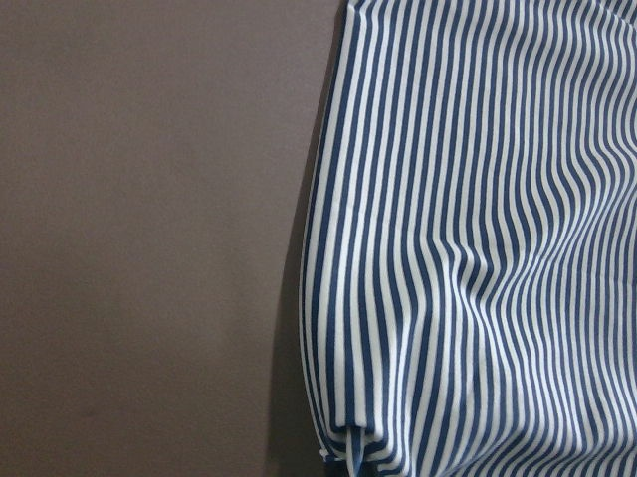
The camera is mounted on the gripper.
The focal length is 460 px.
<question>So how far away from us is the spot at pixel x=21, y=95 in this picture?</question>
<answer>The depth is 15.9cm.</answer>
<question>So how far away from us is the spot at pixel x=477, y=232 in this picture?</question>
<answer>The depth is 21.6cm.</answer>
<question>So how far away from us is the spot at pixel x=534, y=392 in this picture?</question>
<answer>The depth is 20.4cm.</answer>
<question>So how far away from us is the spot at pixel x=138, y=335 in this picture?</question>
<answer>The depth is 16.5cm.</answer>
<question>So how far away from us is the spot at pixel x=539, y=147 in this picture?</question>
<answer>The depth is 23.9cm.</answer>
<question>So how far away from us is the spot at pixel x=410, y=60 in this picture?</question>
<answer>The depth is 22.0cm.</answer>
